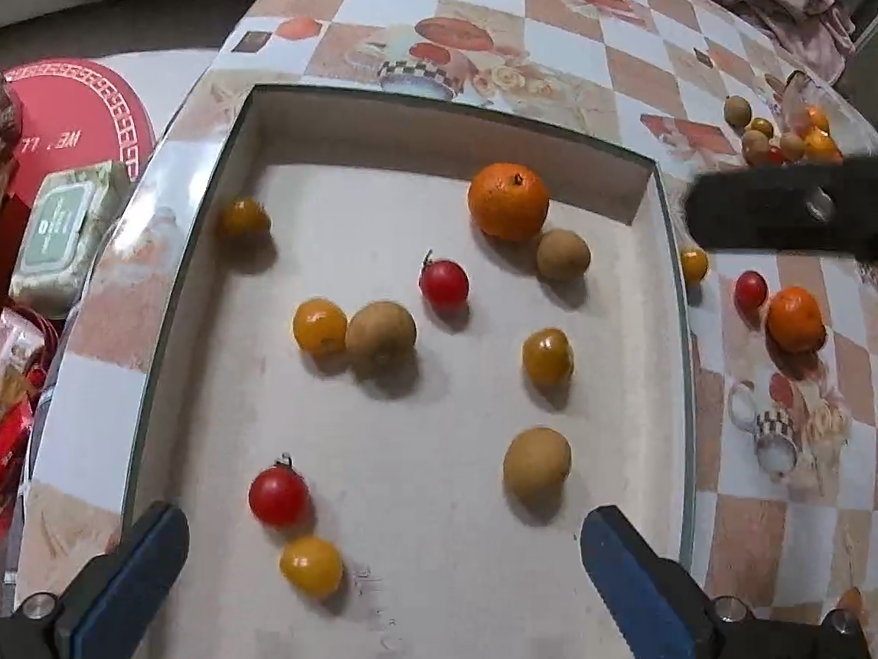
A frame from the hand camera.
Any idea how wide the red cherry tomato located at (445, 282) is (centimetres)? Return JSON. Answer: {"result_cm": 2.0}
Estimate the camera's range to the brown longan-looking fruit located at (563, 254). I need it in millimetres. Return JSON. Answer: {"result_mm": 190}
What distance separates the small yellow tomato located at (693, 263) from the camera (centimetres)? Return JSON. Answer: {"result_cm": 20.1}
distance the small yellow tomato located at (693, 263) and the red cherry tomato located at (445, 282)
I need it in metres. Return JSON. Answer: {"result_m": 0.139}
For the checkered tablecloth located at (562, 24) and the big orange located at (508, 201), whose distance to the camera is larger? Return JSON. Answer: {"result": "checkered tablecloth"}
